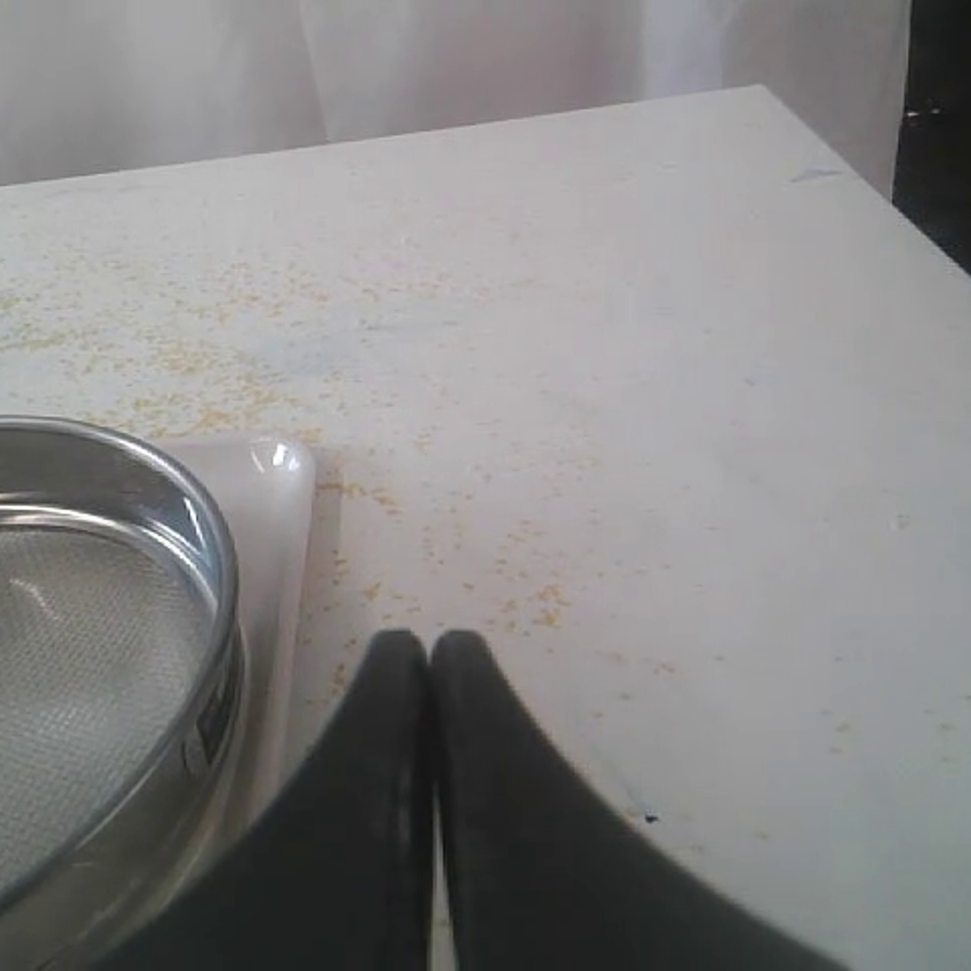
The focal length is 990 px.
- the sieve lateral side relative to the gripper: left
- the sieve forward distance from tips along the gripper's pointing direction: 17.9 centimetres
